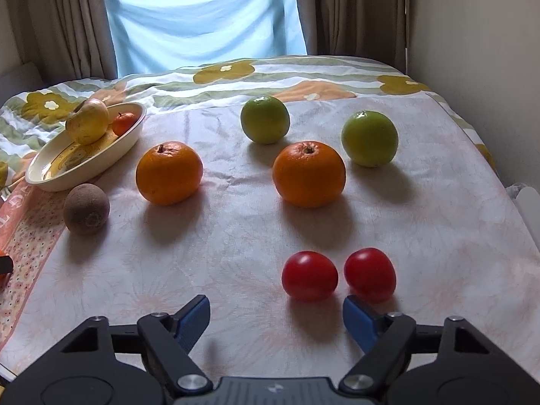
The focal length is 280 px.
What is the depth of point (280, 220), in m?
0.221
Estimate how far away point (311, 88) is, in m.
0.848
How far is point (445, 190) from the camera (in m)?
0.228
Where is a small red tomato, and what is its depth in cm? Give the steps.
Location: (309, 276)
Endpoints: (281, 276), (338, 276)
Size in pixels = 338 − 281 = 57 px
Physical size ≈ 3.4 cm
Distance from the camera = focal length × physical size ÷ size in pixels = 280 × 3.4 ÷ 57 = 16.7 cm
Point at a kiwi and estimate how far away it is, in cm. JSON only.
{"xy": [86, 204], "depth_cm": 21.1}
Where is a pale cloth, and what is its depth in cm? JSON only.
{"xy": [459, 245], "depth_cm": 18.7}
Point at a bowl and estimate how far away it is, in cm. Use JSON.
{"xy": [63, 165], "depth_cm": 32.3}
